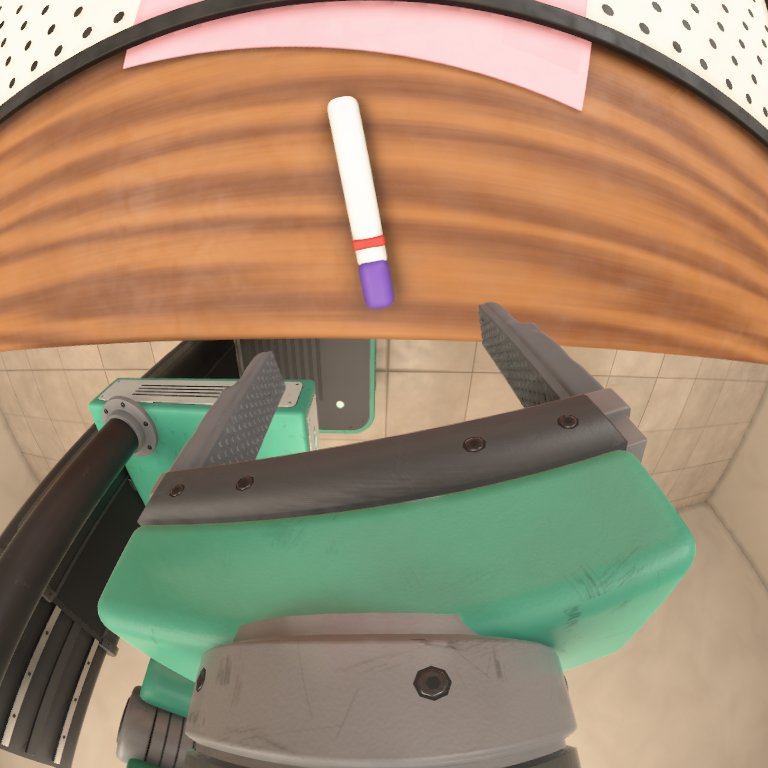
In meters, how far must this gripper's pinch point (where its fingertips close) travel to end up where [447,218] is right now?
0.195

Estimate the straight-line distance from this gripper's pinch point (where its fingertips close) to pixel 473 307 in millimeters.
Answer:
200

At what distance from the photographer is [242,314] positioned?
0.349m

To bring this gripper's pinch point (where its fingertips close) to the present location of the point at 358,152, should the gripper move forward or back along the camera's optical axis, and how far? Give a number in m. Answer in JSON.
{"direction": "forward", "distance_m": 0.076}

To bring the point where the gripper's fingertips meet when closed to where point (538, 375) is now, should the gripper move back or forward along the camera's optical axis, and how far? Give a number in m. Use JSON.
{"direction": "back", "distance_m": 0.078}

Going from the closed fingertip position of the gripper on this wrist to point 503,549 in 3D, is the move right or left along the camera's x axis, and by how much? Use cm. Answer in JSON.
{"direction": "right", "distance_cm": 2.1}

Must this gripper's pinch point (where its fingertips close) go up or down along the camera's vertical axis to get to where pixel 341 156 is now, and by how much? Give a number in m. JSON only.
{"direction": "up", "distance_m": 0.178}

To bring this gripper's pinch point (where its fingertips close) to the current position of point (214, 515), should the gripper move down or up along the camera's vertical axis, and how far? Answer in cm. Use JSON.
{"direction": "down", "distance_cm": 4.7}

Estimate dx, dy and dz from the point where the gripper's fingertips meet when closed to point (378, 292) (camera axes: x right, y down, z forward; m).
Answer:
(-0.002, -0.065, 0.134)

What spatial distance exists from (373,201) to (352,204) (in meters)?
0.019

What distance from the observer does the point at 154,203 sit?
28.3cm

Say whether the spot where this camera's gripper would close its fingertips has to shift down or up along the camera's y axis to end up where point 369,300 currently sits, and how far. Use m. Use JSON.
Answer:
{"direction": "up", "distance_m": 0.058}

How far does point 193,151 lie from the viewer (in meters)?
0.262

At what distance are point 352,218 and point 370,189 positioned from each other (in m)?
0.031

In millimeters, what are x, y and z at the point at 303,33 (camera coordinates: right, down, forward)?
(-75, -325, 207)

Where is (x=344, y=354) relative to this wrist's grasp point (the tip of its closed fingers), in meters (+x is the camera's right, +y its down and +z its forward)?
(-0.098, -0.056, 0.717)

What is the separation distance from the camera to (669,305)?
344mm

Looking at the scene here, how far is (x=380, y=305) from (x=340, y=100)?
0.197m

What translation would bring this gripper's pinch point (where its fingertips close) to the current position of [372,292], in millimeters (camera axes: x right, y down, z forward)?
(-7, -65, 134)

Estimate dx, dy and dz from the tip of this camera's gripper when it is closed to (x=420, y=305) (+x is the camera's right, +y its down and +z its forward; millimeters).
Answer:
(40, -60, 165)
